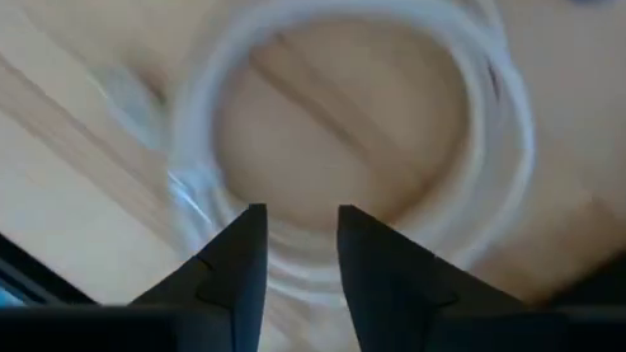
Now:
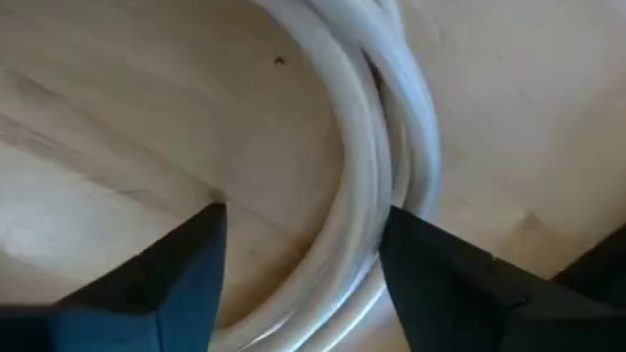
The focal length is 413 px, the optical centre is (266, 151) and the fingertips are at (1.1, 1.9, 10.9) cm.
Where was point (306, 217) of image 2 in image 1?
[436, 163]
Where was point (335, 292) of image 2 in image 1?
[438, 225]
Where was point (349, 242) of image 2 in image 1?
[455, 196]
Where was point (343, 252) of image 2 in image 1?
[449, 202]
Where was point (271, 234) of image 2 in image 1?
[410, 171]
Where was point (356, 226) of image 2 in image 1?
[463, 185]
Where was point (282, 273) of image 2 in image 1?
[406, 204]
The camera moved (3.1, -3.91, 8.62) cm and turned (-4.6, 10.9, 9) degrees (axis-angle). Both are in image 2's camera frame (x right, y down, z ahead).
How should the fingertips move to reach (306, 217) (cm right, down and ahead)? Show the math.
Same point in image 1: (436, 163)
Lens distortion: small
With the camera's turn undone = (436, 163) rotated by (4.6, -10.9, -9) degrees = (348, 111)
Disparity in y = 111 - 217 = -106 px
Pixels from centre = 111 - 151 = -40 px
Depth = (focal length * move down - pixels from centre * move ahead) / disparity = (413 * (-3.91) - (-40) * 8.62) / (-106) = (-1614.83 - (-344.8)) / (-106) = -1270.03 / (-106) = 12.0 cm
Right of the camera = (x - centre x) * depth / focal length = (306 - 266) * 12.0 / 413 = 1.2 cm
Down from the camera = (y - centre y) * depth / focal length = (217 - 151) * 12.0 / 413 = 1.9 cm
From the fingertips = (right, down, depth) - fingertips = (1.2, 1.9, 12.0) - (1.1, 1.9, 10.9) = (0.1, 0.0, 1.1) cm
Is that point where the fingertips would close? maybe
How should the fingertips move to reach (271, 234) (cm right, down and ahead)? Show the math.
Same point in image 1: (410, 171)
Lens distortion: small
With the camera's turn undone = (410, 171) rotated by (4.6, -10.9, -9) degrees = (326, 122)
Disparity in y = 122 - 234 = -112 px
Pixels from centre = 122 - 151 = -29 px
Depth = (focal length * move down - pixels from centre * move ahead) / disparity = (413 * (-3.91) - (-29) * 8.62) / (-112) = (-1614.83 - (-249.98)) / (-112) = -1364.85 / (-112) = 12.2 cm
Right of the camera = (x - centre x) * depth / focal length = (271 - 266) * 12.2 / 413 = 0.1 cm
Down from the camera = (y - centre y) * depth / focal length = (234 - 151) * 12.2 / 413 = 2.5 cm
From the fingertips = (right, down, depth) - fingertips = (0.1, 2.5, 12.2) - (1.1, 1.9, 10.9) = (-1.0, 0.6, 1.3) cm
Is that point where the fingertips would close? maybe
